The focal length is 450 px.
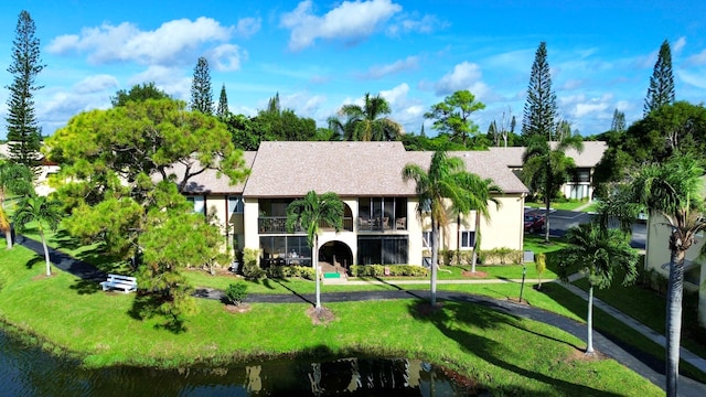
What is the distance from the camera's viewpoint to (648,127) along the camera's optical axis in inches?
1177

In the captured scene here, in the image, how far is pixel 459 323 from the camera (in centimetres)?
2142

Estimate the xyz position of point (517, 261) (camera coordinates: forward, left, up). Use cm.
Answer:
(3091, -1144, -440)

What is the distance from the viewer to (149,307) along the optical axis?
22062 mm

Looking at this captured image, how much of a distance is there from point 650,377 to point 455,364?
23.2ft

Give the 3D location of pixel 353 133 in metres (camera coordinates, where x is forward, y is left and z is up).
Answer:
(51.34, -0.06, 7.44)

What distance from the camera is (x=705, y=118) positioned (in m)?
27.8

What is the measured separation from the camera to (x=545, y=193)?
36.8 meters

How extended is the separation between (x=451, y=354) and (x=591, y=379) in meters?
5.39

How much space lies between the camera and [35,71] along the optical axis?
168 feet

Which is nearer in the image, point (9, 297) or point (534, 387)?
point (534, 387)

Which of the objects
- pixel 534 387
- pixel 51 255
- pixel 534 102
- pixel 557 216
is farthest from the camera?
pixel 534 102

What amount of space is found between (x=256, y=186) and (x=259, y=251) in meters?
4.16

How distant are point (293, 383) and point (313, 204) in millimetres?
8412

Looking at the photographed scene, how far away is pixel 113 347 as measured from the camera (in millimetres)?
20234

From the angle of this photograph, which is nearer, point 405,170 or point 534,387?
point 534,387

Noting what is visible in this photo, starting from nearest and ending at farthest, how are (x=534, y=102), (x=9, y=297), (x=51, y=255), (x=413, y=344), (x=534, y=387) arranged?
(x=534, y=387)
(x=413, y=344)
(x=9, y=297)
(x=51, y=255)
(x=534, y=102)

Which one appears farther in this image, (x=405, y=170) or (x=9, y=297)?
(x=9, y=297)

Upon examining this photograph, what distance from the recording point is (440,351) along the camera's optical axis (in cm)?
1967

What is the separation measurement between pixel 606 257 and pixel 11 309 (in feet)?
97.5

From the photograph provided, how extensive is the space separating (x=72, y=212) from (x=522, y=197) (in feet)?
88.6

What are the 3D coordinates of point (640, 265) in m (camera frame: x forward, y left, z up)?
(28.45, -18.35, -4.26)

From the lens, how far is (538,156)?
3716 centimetres
